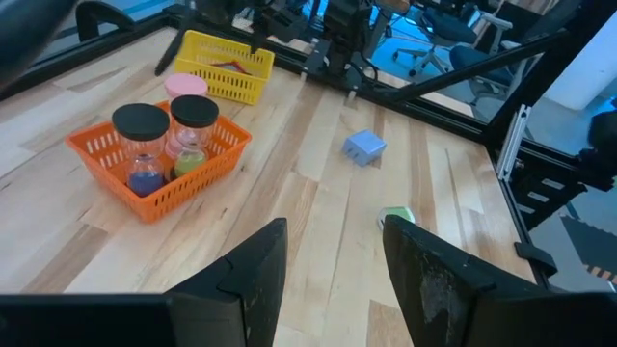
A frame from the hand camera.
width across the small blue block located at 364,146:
2.1 inches
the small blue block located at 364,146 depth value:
19.0 inches
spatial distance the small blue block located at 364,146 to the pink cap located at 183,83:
10.7 inches
